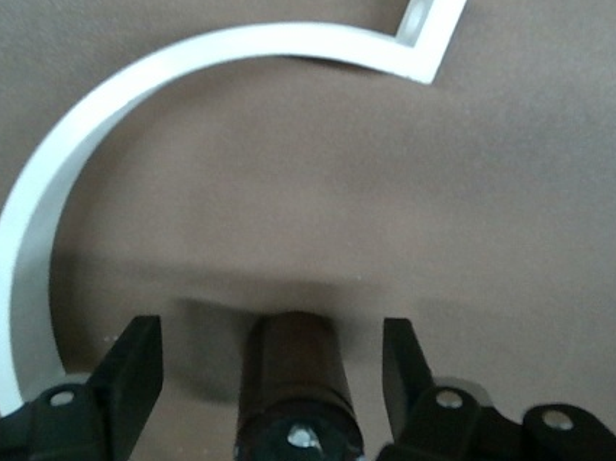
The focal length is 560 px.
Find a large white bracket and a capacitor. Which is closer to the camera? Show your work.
Large white bracket: pixel (22, 358), depth: about 14.4 cm
Capacitor: pixel (299, 438), depth: about 12.2 cm
Compare the depths: 12.2 < 14.4
Closer: capacitor
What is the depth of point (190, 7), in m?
0.15
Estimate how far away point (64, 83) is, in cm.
15.4
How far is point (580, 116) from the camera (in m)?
0.16
